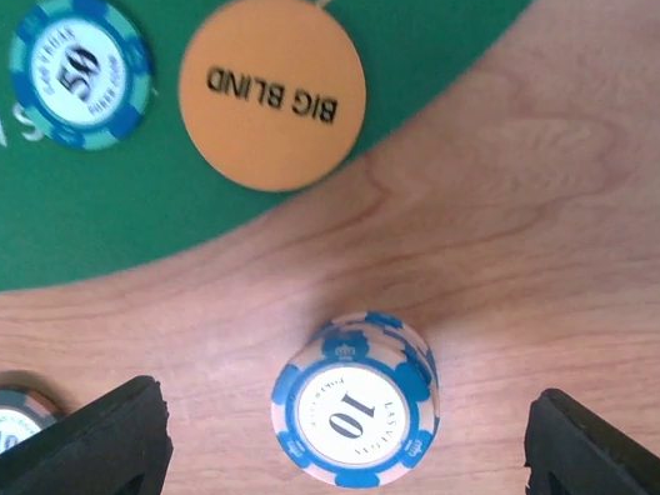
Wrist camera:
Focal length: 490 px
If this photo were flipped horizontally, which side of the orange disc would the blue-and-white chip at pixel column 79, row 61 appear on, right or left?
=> right
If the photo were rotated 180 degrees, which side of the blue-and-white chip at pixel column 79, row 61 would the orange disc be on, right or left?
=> left
